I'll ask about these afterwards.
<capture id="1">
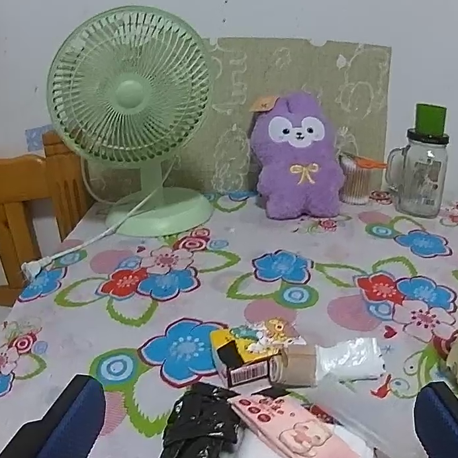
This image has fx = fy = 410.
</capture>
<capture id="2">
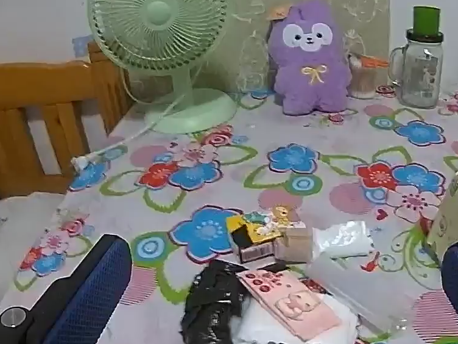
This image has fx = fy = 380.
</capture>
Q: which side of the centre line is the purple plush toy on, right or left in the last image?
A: right
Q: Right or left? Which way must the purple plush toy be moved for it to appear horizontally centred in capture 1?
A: left
